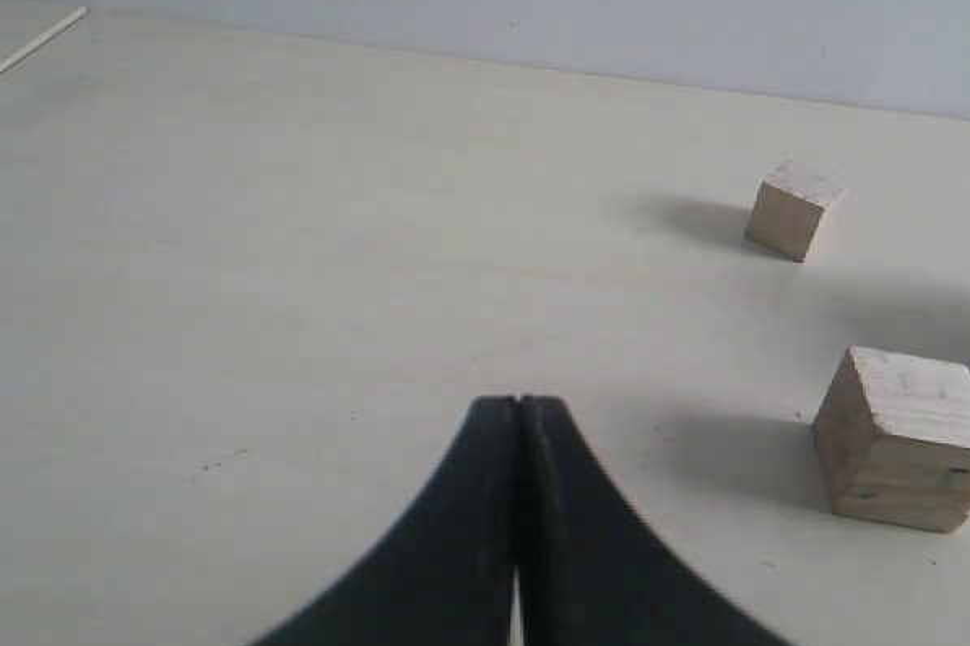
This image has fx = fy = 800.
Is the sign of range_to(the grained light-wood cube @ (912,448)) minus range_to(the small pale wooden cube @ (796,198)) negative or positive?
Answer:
Negative.
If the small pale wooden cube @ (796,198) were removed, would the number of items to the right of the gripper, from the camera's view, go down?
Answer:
Yes.
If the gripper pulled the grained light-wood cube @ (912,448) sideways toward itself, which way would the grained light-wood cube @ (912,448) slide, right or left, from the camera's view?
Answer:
Left.
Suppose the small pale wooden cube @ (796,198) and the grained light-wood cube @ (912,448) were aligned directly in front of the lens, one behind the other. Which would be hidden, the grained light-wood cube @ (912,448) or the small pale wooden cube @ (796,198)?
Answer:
The small pale wooden cube.
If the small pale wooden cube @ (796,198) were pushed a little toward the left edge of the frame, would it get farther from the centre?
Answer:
No.
